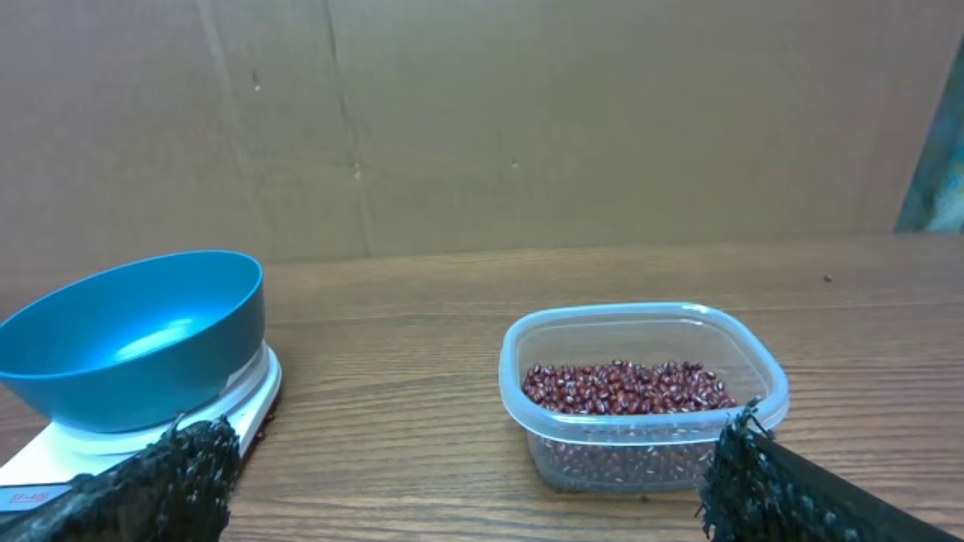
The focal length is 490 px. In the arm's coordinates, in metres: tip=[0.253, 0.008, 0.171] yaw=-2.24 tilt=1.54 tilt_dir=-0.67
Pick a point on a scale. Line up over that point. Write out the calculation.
Scale: at (68, 452)
Spot straight below the gripper: below the image
Gap right in the image: about -0.285 m
Gap up in the image: about 0.162 m
Image right, in the arm's axes = (cos(yaw), sin(yaw)) = (cos(-2.24), sin(-2.24)) = (-0.620, -0.784)
Image up, in the arm's axes = (-sin(yaw), cos(yaw)) = (0.784, -0.620)
Move = gap right * image right + gap up * image up = -0.285 * (-0.620, -0.784) + 0.162 * (0.784, -0.620) = (0.304, 0.123) m
Goal = tip + move = (0.253, 0.008) + (0.304, 0.123) = (0.557, 0.131) m
Length of the move = sqrt(0.304^2 + 0.123^2) = 0.328 m
Lined up before moving (within 0.02 m)? 0.328 >= 0.02, so no
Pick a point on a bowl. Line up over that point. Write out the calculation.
Bowl: at (640, 452)
Spot straight below the gripper: below the image
Gap right in the image: about 0.077 m
Gap up in the image: about 0.119 m
Image right, in the arm's axes = (cos(yaw), sin(yaw)) = (cos(-2.24), sin(-2.24)) = (-0.620, -0.784)
Image up, in the arm's axes = (-sin(yaw), cos(yaw)) = (0.784, -0.620)
Move = gap right * image right + gap up * image up = 0.077 * (-0.620, -0.784) + 0.119 * (0.784, -0.620) = (0.046, -0.134) m
Goal = tip + move = (0.253, 0.008) + (0.046, -0.134) = (0.299, -0.126) m
Length of the move = sqrt(0.046^2 + (-0.134)^2) = 0.142 m
Lined up before moving (within 0.02 m)? 0.142 >= 0.02, so no
